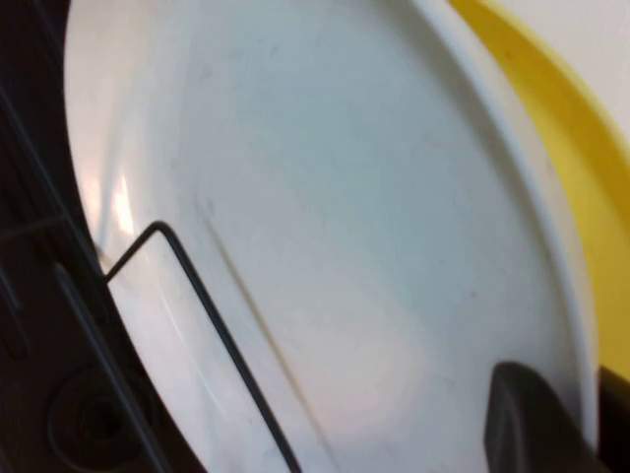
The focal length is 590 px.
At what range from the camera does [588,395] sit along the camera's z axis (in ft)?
0.339

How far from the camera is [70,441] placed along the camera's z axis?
23.8 cm

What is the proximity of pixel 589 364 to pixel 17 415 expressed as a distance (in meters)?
0.210

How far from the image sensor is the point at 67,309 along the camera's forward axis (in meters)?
0.253

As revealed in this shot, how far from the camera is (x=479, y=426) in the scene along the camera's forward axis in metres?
0.142

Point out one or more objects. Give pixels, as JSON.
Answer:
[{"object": "yellow plate", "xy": [551, 109]}, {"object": "wire divider", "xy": [205, 297]}]

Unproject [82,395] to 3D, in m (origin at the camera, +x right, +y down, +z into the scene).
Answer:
(-0.092, 0.062, 0.245)

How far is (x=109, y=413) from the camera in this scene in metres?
0.248

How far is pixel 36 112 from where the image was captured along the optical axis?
280 millimetres

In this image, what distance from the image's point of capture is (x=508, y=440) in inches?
3.84

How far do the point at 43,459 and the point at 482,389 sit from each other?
0.583 ft

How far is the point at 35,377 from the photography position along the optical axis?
0.240 metres

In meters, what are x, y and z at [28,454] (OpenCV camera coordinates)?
(-0.106, 0.081, 0.229)
